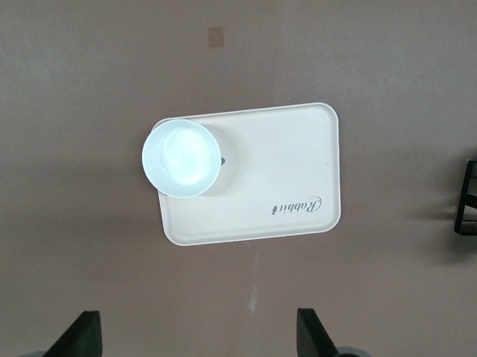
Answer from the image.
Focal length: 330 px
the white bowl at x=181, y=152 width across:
11.7 cm
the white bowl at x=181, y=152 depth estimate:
53.2 cm
